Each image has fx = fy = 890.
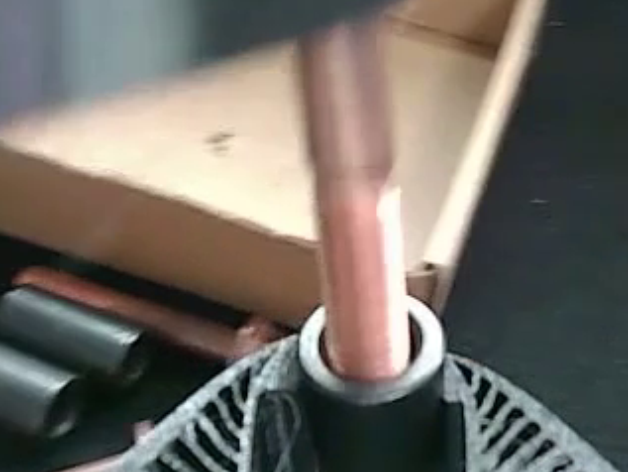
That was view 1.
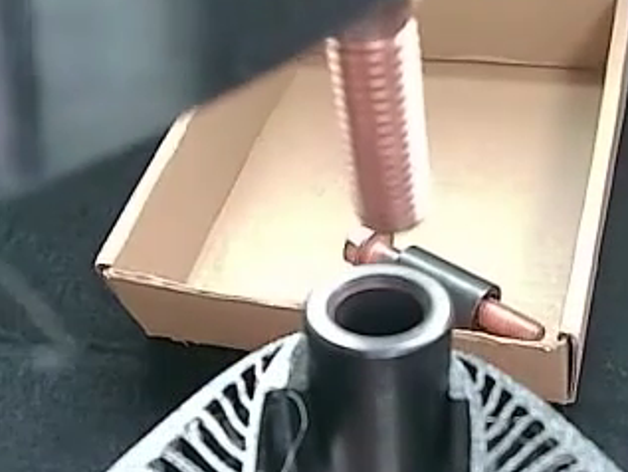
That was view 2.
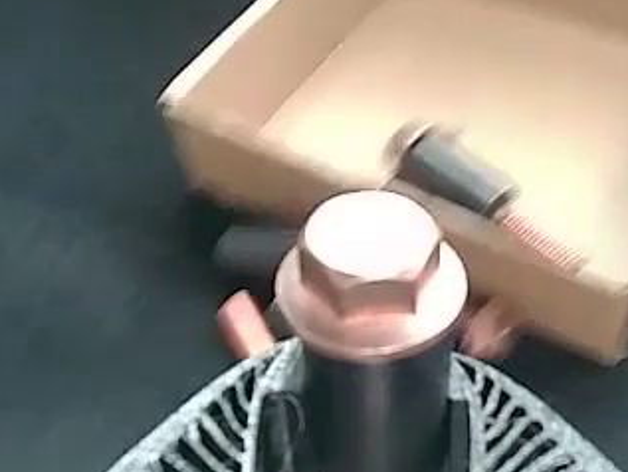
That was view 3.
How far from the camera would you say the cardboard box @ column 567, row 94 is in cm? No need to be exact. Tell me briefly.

Looks like 34cm.

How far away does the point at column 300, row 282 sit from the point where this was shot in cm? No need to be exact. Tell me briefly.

The depth is 11cm.

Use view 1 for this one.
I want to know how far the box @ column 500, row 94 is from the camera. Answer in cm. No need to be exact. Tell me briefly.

26cm from the camera.

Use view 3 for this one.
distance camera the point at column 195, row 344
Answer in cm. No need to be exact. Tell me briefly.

28cm or so.

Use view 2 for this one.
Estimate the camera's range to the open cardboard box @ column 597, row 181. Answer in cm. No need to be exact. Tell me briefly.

27cm.

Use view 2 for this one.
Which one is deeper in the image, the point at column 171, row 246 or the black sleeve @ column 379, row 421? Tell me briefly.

It's the point at column 171, row 246.

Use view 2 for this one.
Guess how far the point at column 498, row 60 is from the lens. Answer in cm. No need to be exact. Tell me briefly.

About 38cm.

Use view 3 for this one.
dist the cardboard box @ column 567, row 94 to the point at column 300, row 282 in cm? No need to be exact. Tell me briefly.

About 25cm apart.

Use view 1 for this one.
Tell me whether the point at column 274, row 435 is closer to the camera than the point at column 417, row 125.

Yes.

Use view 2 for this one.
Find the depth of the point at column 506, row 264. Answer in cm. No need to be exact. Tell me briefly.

I'd say 31cm.

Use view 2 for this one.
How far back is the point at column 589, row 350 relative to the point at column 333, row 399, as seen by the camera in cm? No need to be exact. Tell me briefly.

I'd say 17cm.

